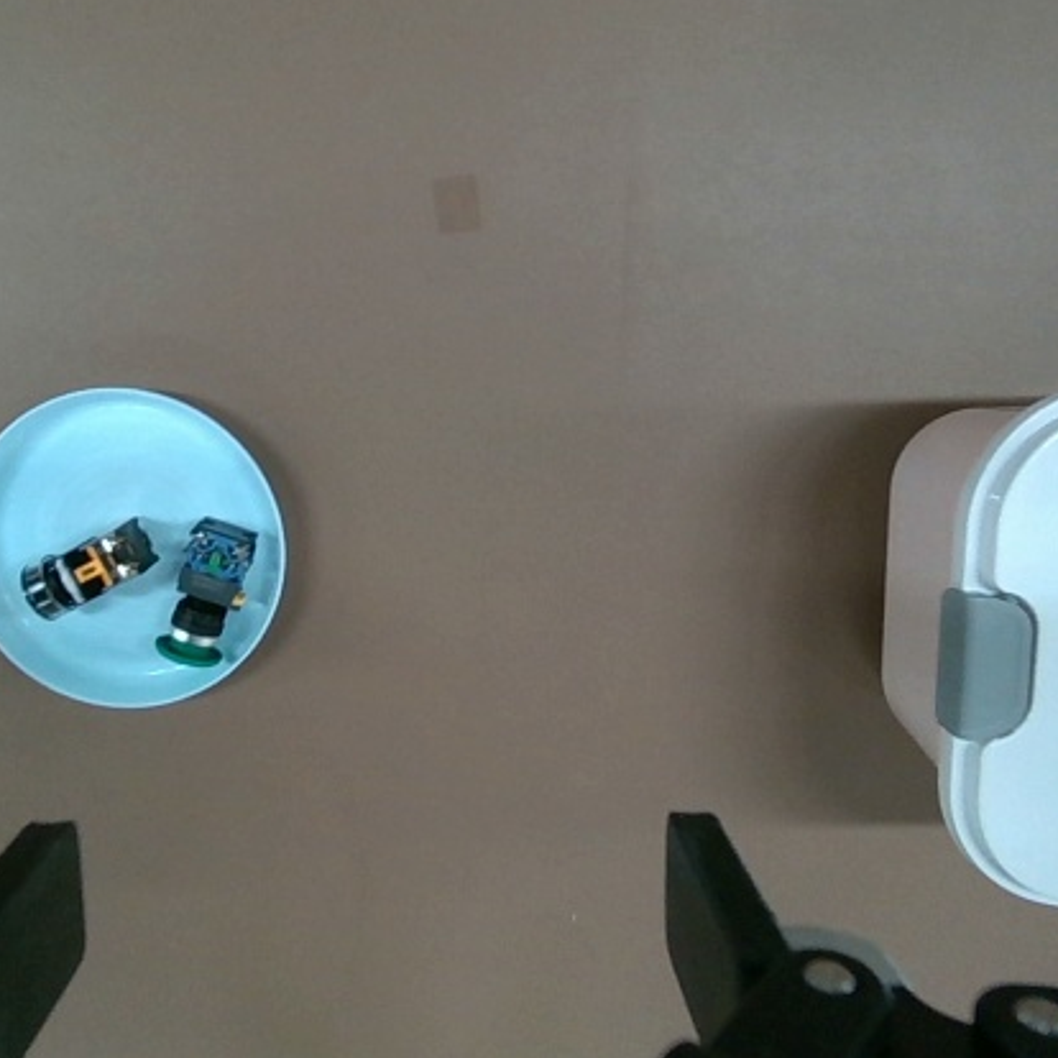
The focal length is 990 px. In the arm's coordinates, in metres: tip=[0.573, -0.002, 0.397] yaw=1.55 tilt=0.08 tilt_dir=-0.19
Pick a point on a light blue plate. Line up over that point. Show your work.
Light blue plate: pixel (90, 461)
Where the gripper would land: (433, 454)
Error right in the picture ≈ -0.194 m
Error up in the picture ≈ 0.001 m
Picture right, in the arm's axes = (cos(yaw), sin(yaw)) = (cos(1.55), sin(1.55)) = (0.021, 1.000)
Picture up, in the arm's axes = (-sin(yaw), cos(yaw)) = (-1.000, 0.021)
Move = error right × picture right + error up × picture up = -0.194 × (0.021, 1.000) + 0.001 × (-1.000, 0.021) = (-0.005, -0.194) m
Goal = tip + move = (0.573, -0.002) + (-0.005, -0.194) = (0.568, -0.196) m
Length of the move = √((-0.005)² + (-0.194)²) = 0.194 m
Already lined up (within 0.02 m)? 0.194 ≥ 0.02, so no
